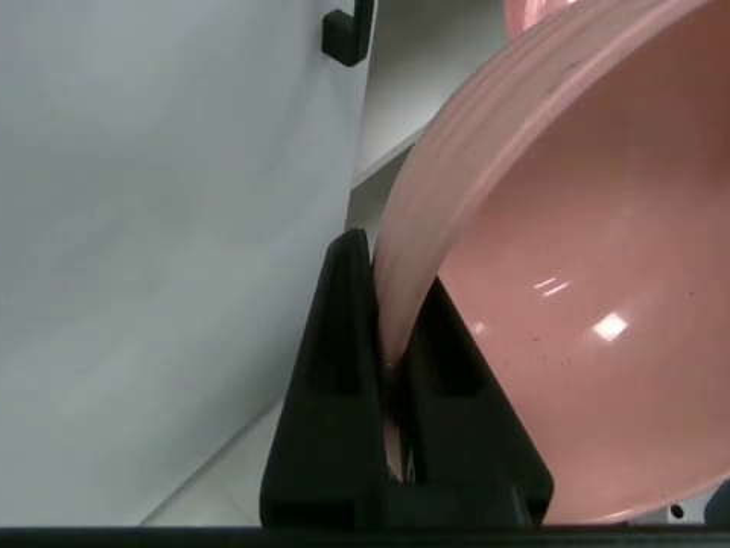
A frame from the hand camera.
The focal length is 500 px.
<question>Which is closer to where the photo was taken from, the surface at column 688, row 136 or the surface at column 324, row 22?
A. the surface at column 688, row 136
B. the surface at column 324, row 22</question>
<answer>A</answer>
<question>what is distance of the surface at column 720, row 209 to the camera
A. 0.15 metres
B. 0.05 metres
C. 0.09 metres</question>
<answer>A</answer>
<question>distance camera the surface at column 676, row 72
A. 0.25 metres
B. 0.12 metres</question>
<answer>B</answer>
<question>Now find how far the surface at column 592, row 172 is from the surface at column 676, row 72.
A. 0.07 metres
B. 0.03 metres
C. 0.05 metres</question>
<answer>B</answer>
